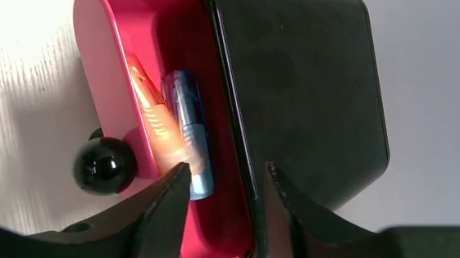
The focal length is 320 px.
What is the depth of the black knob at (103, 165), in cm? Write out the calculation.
Actual size ≈ 2.9 cm
Edge pixels: (74, 165), (136, 165)
Size in pixels = 136 − 74 = 62 px
Distance = focal length × actual size ÷ size in pixels = 320 × 2.9 ÷ 62 = 15.0 cm
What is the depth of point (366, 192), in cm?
49.2
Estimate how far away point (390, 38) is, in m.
0.422
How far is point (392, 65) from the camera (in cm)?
42.7
